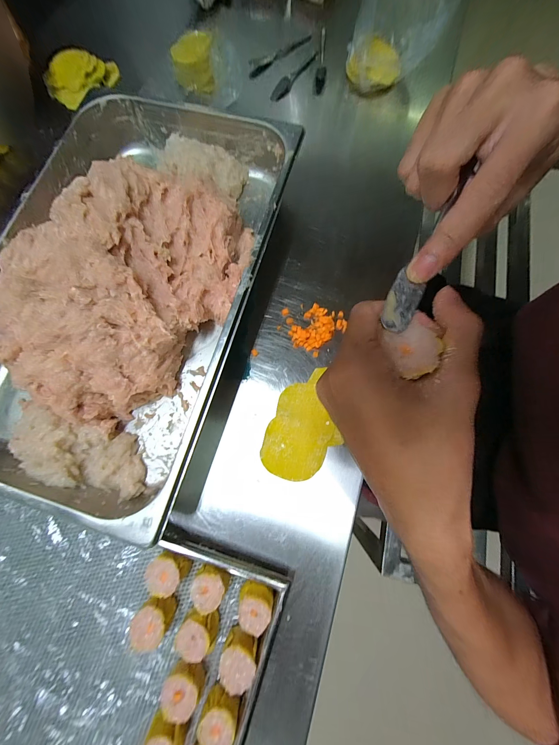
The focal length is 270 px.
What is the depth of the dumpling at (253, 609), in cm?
27.7
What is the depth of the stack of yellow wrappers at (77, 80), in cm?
46.2
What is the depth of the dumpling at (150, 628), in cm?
27.6
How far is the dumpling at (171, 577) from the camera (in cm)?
28.3
